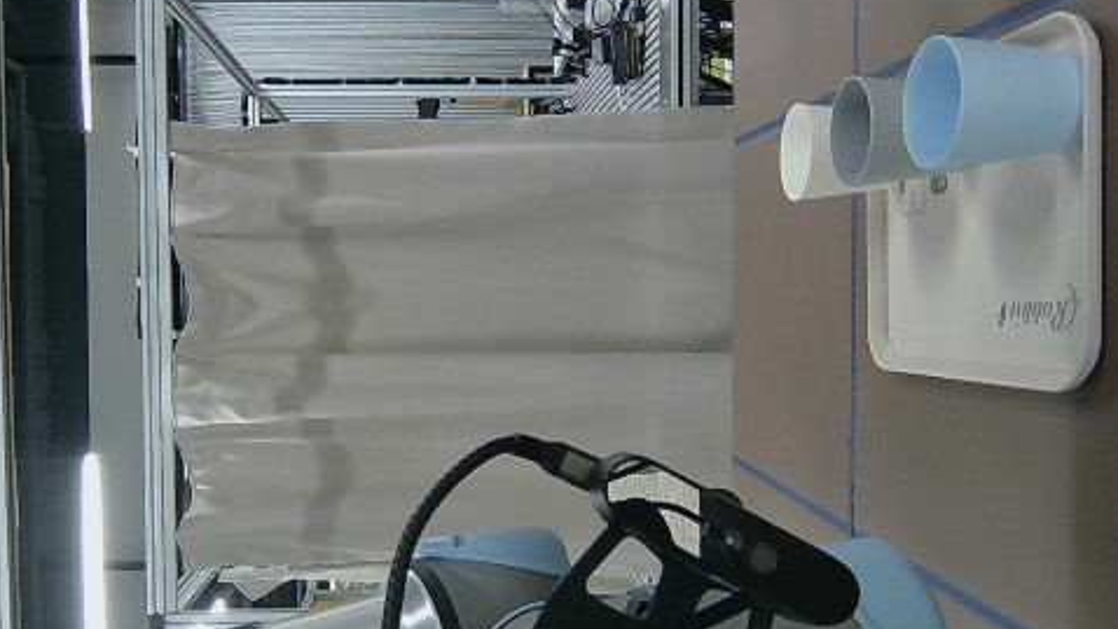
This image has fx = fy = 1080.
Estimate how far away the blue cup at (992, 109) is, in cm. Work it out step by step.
True size ~ 6.4 cm
Endpoints: (992, 43), (992, 160)
Apparent size = 160 - 43 = 117 px
Depth = focal length * true size / apparent size = 1080 * 6.4 / 117 = 59.1 cm
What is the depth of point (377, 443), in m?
1.955
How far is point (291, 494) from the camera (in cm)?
198.0
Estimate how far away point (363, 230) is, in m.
1.934
